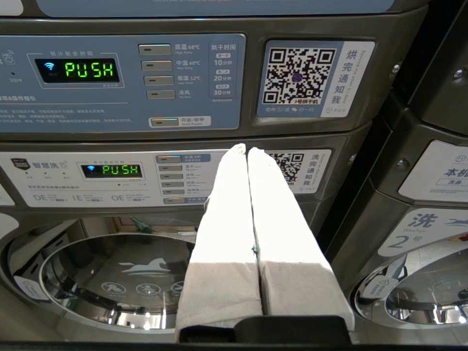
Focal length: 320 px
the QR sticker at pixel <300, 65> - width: 6cm
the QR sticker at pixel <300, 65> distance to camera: 30cm
